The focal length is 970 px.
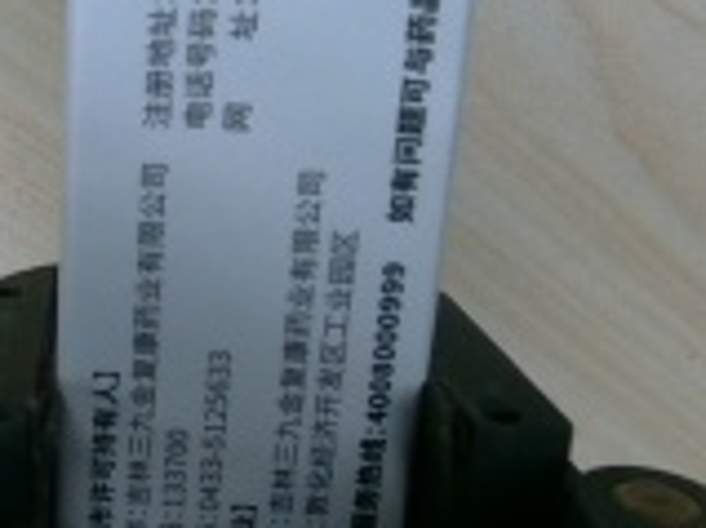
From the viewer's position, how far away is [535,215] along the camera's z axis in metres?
0.18

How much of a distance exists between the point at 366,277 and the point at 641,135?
0.12m

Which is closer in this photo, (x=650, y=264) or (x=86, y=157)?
(x=86, y=157)

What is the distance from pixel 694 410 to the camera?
19.3 centimetres

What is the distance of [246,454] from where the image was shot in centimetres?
7.4

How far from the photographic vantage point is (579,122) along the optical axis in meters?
0.17

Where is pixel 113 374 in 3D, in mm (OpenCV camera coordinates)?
(-18, 8, 71)

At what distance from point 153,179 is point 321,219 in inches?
0.45

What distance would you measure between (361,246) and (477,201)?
11.0 centimetres

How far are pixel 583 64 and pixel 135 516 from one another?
0.12 meters

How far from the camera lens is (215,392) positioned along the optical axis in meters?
0.07

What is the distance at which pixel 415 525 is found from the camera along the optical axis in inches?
3.11

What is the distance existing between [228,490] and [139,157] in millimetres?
28

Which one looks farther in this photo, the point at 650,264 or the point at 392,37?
the point at 650,264

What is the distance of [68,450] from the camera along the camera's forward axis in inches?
2.84

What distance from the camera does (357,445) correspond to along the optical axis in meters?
0.08

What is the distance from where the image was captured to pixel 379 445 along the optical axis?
76mm

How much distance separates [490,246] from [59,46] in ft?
0.27

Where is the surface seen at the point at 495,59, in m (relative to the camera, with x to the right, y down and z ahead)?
(0.022, -0.033, 0.169)

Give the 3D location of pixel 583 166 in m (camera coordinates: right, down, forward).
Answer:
(0.037, -0.016, 0.177)
